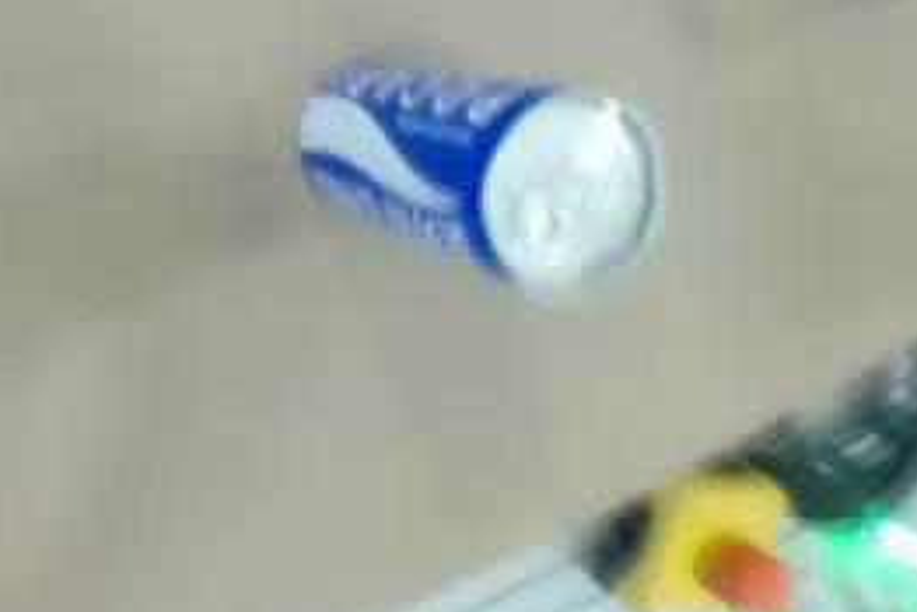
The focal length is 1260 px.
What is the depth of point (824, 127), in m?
0.497
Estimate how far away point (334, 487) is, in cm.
45.3
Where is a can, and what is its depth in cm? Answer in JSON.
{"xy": [533, 180], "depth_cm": 29.2}
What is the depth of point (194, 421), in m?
0.425
